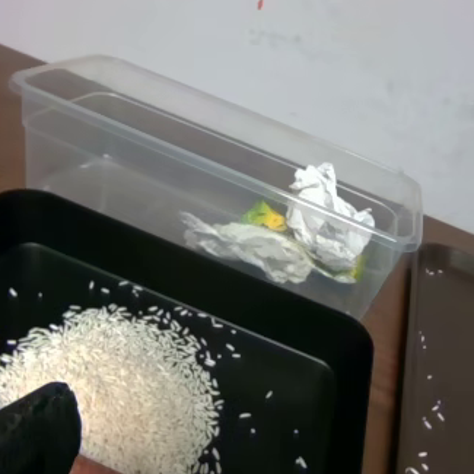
* **the black tray @ x=32, y=244 lateral displacement:** 19 cm to the left
* **gripper advance to level with the black tray @ x=32, y=244:** 24 cm
